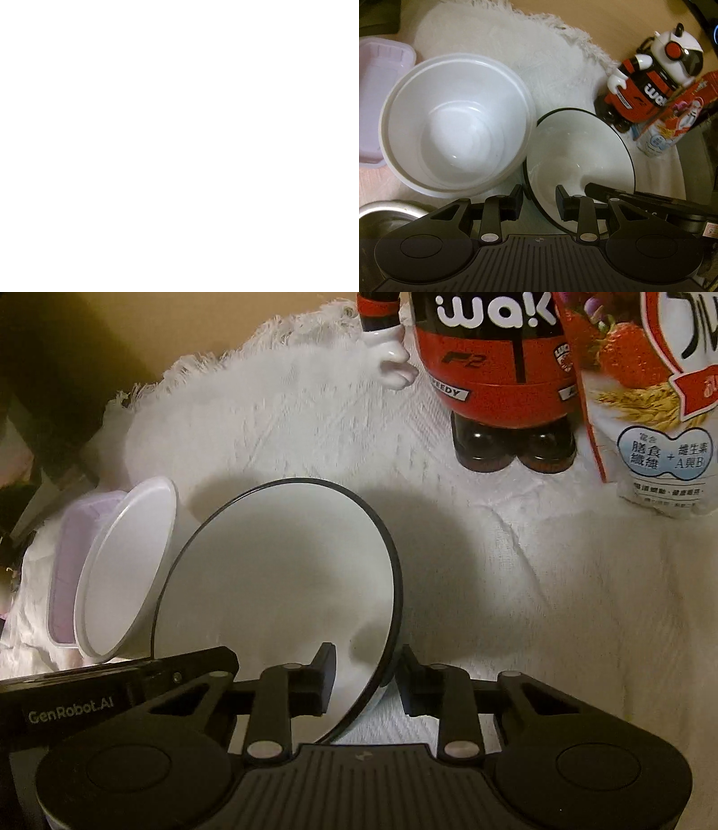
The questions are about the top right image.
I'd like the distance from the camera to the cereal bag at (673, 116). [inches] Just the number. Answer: 8.5
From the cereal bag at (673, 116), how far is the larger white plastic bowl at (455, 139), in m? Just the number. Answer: 0.335
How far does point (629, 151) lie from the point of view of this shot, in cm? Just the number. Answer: 30.8
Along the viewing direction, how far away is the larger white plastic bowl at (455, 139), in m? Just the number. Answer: 0.193
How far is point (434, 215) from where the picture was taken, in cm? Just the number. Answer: 6.9
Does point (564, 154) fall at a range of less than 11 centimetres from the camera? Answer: No
